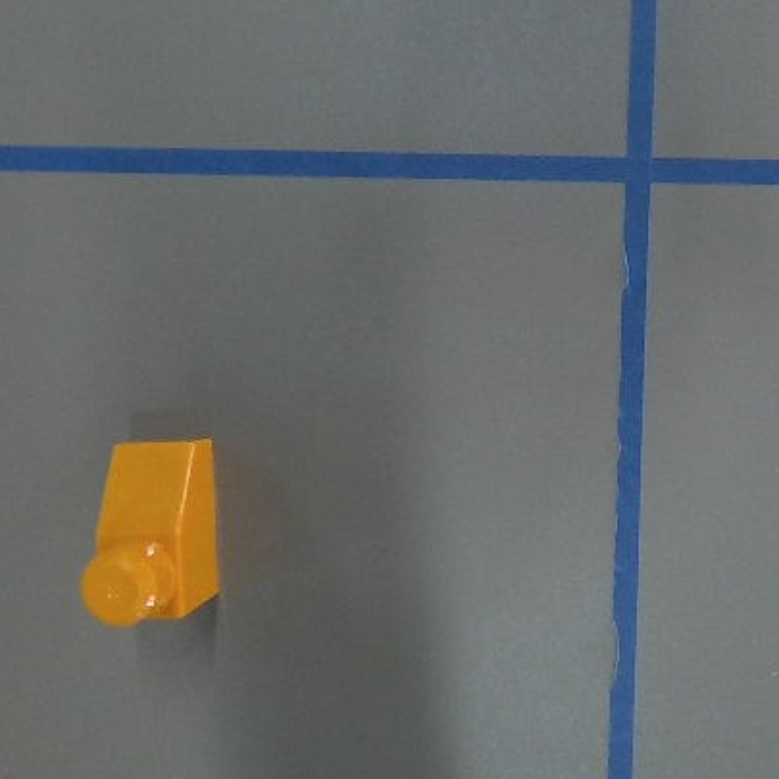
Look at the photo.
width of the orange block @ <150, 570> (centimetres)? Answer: approx. 4.2 cm
